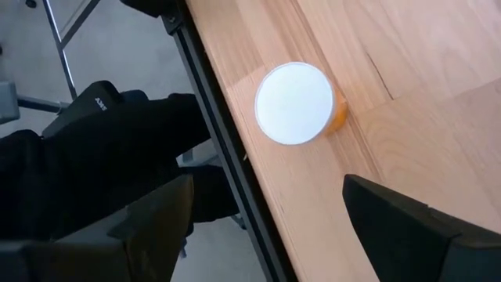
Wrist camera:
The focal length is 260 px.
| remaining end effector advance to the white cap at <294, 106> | 4 centimeters |
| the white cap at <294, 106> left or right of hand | right |
